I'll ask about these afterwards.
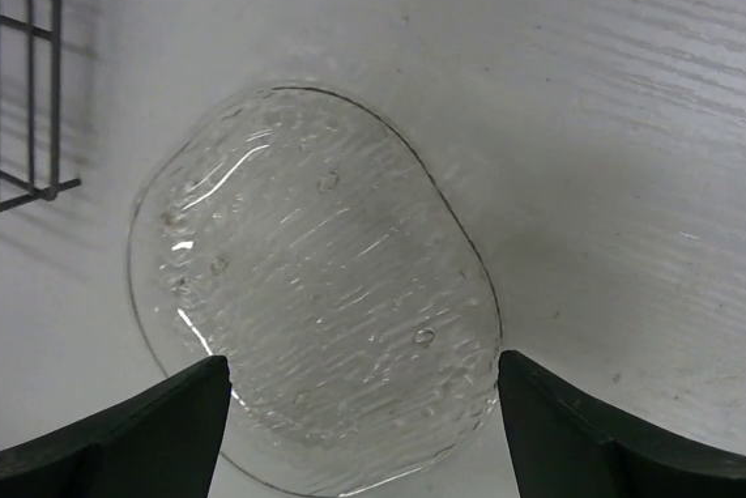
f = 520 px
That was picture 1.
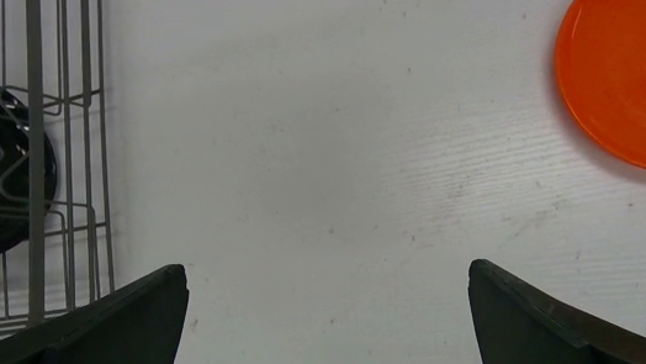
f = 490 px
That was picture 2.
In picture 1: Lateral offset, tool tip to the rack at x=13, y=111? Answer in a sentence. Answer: The off-center distance of the rack at x=13, y=111 from the gripper centerline is 16.4 centimetres to the left.
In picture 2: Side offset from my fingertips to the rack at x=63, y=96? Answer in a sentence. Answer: Relative to the jaws, the side-to-side position of the rack at x=63, y=96 is 23.9 centimetres to the left.
